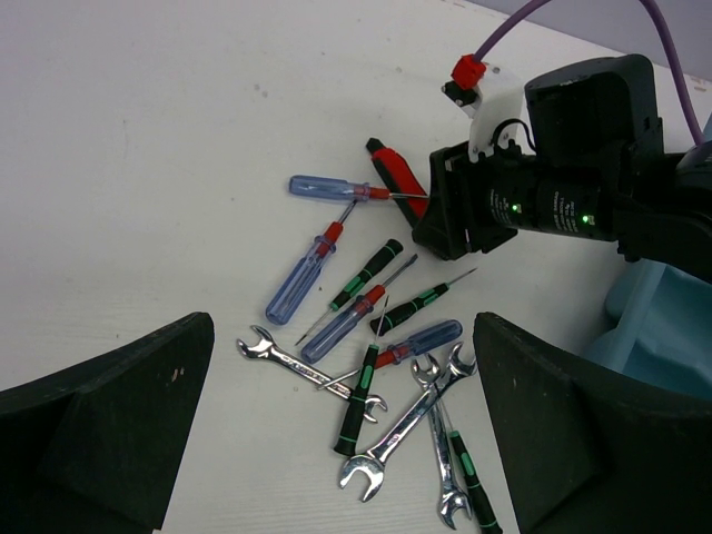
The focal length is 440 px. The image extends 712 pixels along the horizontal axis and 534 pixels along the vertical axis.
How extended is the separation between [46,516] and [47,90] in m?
0.444

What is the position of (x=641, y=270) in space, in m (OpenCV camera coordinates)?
(0.296, -0.002, 0.451)

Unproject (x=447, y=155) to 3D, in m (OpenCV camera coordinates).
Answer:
(0.074, -0.098, 0.362)

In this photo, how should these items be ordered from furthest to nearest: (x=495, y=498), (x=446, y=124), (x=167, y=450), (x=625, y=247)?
(x=446, y=124) → (x=495, y=498) → (x=625, y=247) → (x=167, y=450)

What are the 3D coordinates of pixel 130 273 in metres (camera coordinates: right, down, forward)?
(-0.194, 0.000, 0.367)

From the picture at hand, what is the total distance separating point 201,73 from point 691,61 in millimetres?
805

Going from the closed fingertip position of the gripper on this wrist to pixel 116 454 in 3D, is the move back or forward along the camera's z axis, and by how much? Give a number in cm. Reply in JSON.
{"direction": "back", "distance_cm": 5.8}

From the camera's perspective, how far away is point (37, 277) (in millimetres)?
344

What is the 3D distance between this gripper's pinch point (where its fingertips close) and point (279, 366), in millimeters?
252

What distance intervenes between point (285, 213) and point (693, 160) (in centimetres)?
32.2

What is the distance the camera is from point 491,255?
0.494 metres

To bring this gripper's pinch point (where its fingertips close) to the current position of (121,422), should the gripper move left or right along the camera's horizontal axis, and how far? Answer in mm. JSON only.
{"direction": "left", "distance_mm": 46}

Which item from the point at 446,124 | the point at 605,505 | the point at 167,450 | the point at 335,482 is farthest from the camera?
the point at 446,124

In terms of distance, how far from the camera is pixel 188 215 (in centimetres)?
39.8

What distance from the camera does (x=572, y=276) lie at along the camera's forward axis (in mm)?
523

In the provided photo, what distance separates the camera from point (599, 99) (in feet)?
0.827

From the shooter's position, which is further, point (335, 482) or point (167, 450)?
point (335, 482)

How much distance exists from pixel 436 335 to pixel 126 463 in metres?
0.355

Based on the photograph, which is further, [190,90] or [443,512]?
[190,90]

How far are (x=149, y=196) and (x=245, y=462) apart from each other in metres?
0.247

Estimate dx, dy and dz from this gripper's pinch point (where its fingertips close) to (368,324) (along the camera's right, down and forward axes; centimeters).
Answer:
(1.6, 3.3, 27.2)

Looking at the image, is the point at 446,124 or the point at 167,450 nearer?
the point at 167,450

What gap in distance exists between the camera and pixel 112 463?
9.0 centimetres

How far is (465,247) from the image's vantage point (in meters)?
0.392

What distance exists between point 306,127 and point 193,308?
0.742 ft

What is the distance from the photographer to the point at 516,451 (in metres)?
0.111

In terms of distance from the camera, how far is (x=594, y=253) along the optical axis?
546mm
